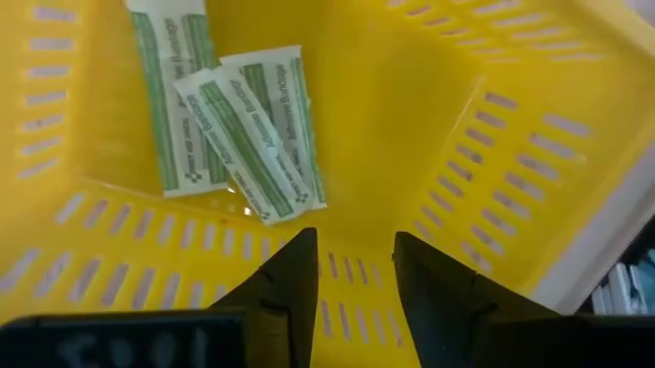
Which is closer to the tips of the gripper's fingers, the thin pale narrow strip packet at pixel (232,121) or the white wipe packet at pixel (171,29)?
the thin pale narrow strip packet
Determine if the white wipe packet at pixel (171,29) sits right or left of the yellow perforated plastic tray at pixel (483,96) in the picture.
left
Which vertical direction in the frame gets the yellow perforated plastic tray at pixel (483,96) over to the white wipe packet at pixel (171,29)?
up
